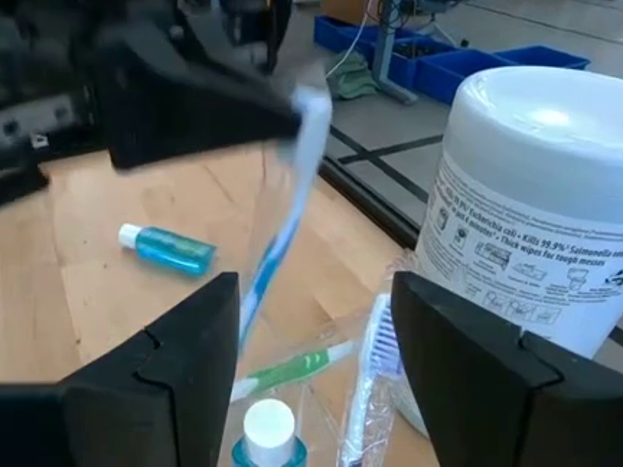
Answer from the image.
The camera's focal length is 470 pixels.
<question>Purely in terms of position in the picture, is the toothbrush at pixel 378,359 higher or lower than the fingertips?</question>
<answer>lower</answer>
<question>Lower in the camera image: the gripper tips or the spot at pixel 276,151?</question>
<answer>the gripper tips</answer>
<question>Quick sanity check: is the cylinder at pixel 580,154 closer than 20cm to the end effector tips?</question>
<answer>yes</answer>
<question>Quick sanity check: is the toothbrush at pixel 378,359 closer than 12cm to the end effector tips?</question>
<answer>yes</answer>
